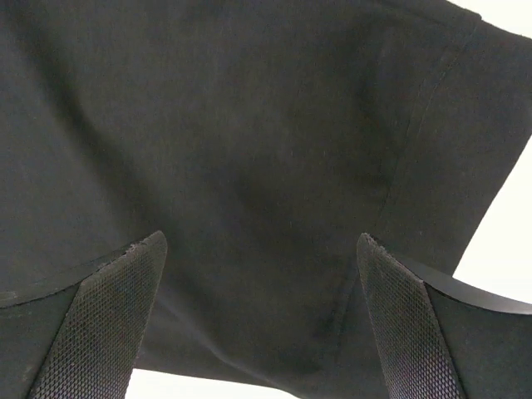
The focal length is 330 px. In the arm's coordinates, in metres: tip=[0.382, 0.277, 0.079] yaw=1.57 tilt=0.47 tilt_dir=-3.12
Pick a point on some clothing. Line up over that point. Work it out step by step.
Clothing: at (267, 132)
Where the gripper would land: (266, 191)
Error right in the image ≈ 0.001 m
Error up in the image ≈ 0.036 m
Image right, in the arm's axes = (cos(yaw), sin(yaw)) = (cos(1.57), sin(1.57)) = (0.001, 1.000)
Image up, in the arm's axes = (-sin(yaw), cos(yaw)) = (-1.000, 0.001)
Move = error right * image right + error up * image up = 0.001 * (0.001, 1.000) + 0.036 * (-1.000, 0.001) = (-0.036, 0.001) m
Target = tip + move = (0.382, 0.277) + (-0.036, 0.001) = (0.346, 0.278) m
Length of the move = sqrt((-0.036)^2 + 0.001^2) = 0.036 m
Lined up already (within 0.02 m)? 0.036 >= 0.02, so no
